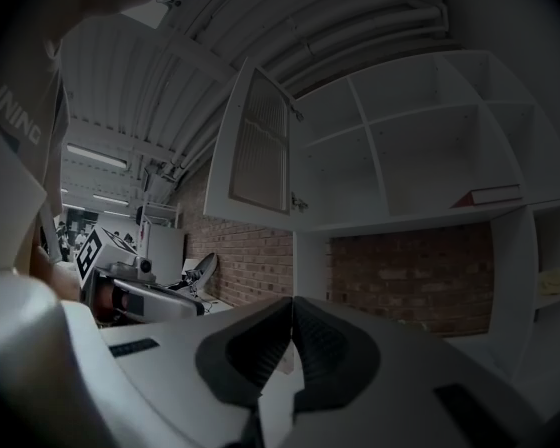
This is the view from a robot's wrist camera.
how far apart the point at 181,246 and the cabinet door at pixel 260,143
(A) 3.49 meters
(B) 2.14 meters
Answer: B
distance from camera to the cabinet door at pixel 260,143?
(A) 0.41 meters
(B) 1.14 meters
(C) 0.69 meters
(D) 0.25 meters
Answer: A
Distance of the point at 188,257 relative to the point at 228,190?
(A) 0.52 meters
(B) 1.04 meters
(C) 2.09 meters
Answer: C
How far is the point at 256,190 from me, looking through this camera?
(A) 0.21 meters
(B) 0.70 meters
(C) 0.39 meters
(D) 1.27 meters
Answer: C
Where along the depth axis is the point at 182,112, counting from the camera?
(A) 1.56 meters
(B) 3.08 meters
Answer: A
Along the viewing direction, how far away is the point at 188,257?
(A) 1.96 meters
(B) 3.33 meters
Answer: A
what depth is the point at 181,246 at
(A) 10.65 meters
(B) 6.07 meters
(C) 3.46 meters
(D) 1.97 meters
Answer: D
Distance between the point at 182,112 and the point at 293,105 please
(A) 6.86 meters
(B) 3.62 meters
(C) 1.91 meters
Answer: C
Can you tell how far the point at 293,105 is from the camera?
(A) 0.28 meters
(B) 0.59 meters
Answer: B
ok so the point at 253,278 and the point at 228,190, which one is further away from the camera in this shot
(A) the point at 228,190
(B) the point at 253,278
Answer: B
